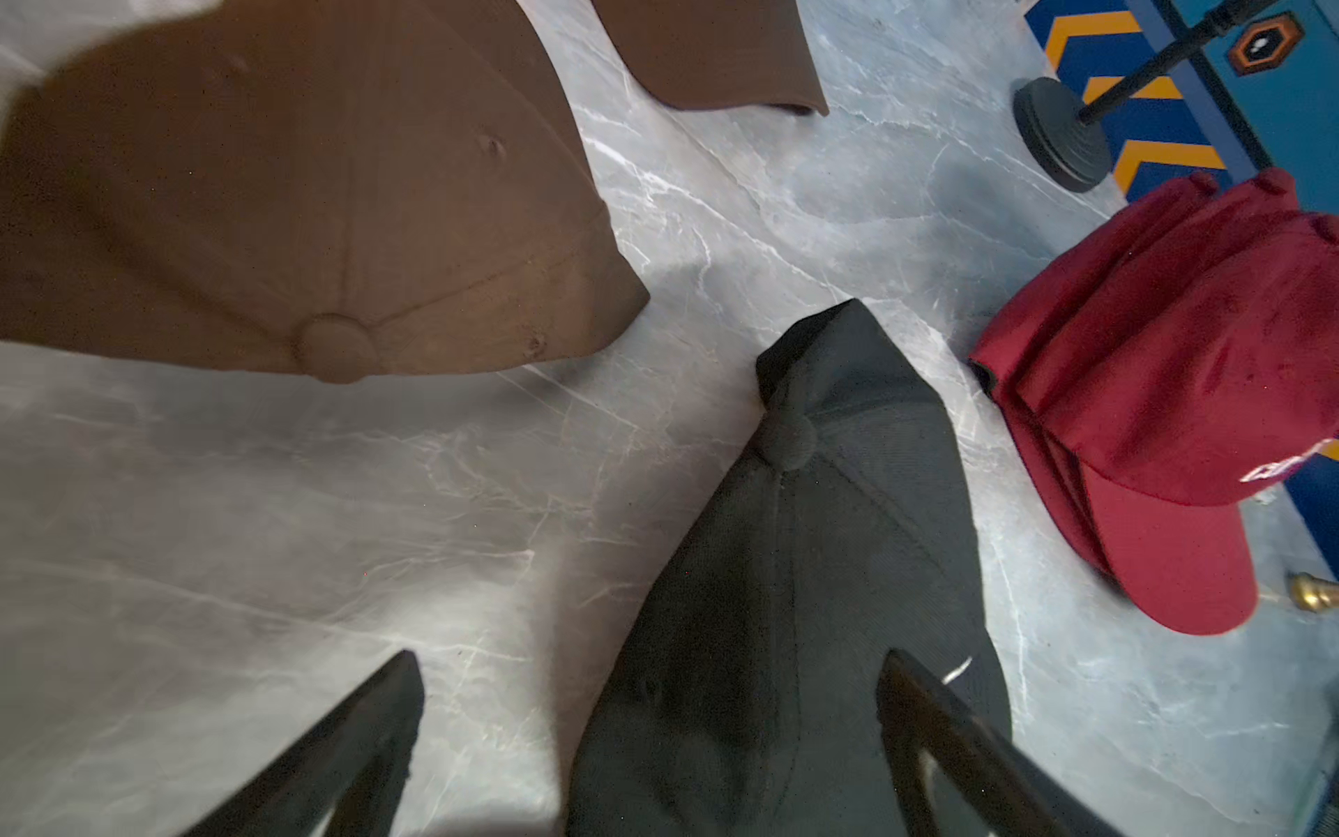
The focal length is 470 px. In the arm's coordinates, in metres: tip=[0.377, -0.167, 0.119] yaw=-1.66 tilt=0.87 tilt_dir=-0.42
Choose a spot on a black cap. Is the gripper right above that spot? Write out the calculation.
Black cap: pixel (825, 565)
Where the gripper would land: (564, 633)
Offset right in the picture ≈ 0.050 m
Offset up in the picture ≈ 0.021 m
Picture right, in the arm's axes = (cos(yaw), sin(yaw)) = (cos(-1.66), sin(-1.66)) = (-0.089, -0.996)
Picture up, in the arm's axes = (-sin(yaw), cos(yaw)) = (0.996, -0.089)
Move = offset right × picture right + offset up × picture up = 0.050 × (-0.089, -0.996) + 0.021 × (0.996, -0.089) = (0.016, -0.052) m
Goal = tip + move = (0.377, -0.167) + (0.016, -0.052) = (0.393, -0.219) m
Length of the move = √(0.016² + (-0.052)²) = 0.054 m
Lined up (within 0.02 m)? 0.054 ≥ 0.02, so no
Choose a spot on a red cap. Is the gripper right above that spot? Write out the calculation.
Red cap: pixel (1155, 358)
Where the gripper would land: (564, 633)
Offset right in the picture ≈ 0.298 m
Offset up in the picture ≈ 0.124 m
Picture right, in the arm's axes = (cos(yaw), sin(yaw)) = (cos(-1.66), sin(-1.66)) = (-0.089, -0.996)
Picture up, in the arm's axes = (-sin(yaw), cos(yaw)) = (0.996, -0.089)
Move = offset right × picture right + offset up × picture up = 0.298 × (-0.089, -0.996) + 0.124 × (0.996, -0.089) = (0.097, -0.308) m
Goal = tip + move = (0.377, -0.167) + (0.097, -0.308) = (0.474, -0.475) m
Length of the move = √(0.097² + (-0.308)²) = 0.323 m
Lined up (within 0.02 m)? 0.323 ≥ 0.02, so no
